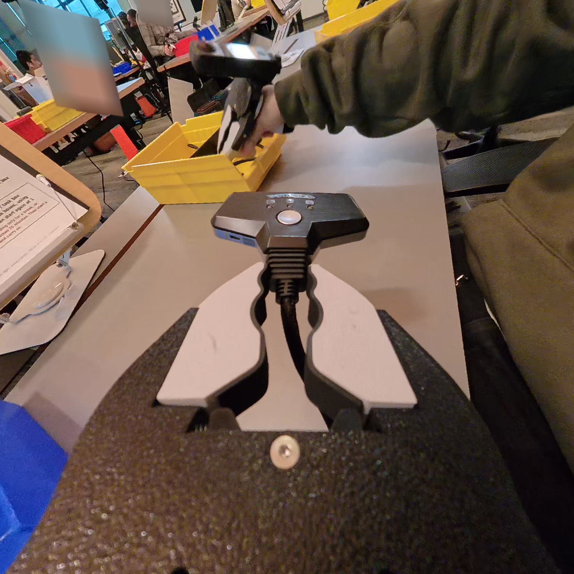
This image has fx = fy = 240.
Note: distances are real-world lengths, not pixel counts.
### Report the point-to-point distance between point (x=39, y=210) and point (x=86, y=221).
approx. 5.7 cm

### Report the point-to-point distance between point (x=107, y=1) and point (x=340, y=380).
approx. 835.3 cm

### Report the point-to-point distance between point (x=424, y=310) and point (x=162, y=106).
approx. 496.4 cm

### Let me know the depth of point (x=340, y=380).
approx. 6.7 cm

